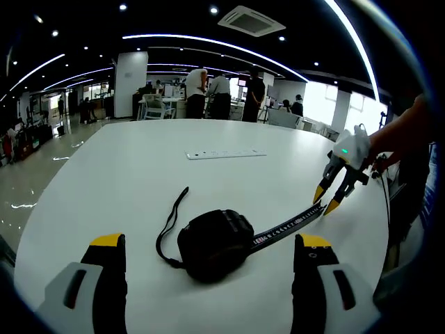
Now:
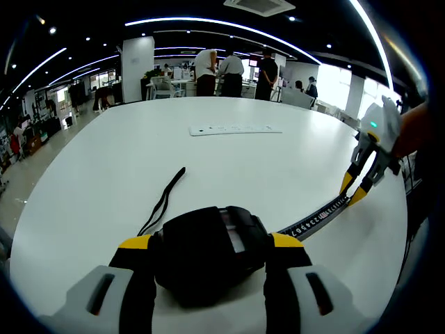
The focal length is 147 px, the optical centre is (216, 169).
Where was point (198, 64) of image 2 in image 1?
[189, 83]
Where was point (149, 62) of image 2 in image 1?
[141, 77]
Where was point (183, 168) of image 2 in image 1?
[187, 187]
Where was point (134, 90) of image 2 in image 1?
[125, 105]
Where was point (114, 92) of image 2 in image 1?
[105, 106]
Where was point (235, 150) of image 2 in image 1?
[226, 172]
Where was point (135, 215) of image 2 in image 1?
[151, 224]
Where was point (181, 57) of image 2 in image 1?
[173, 74]
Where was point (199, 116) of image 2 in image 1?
[193, 140]
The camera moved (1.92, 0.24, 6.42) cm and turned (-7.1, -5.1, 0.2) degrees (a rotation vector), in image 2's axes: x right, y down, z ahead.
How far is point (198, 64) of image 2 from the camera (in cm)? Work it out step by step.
Match in image 1: (189, 83)
Lens distortion: too large to triangulate
Depth: about 210.9 cm
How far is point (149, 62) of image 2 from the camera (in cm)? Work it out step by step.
Match in image 1: (141, 77)
Lens distortion: too large to triangulate
Depth: about 374.5 cm
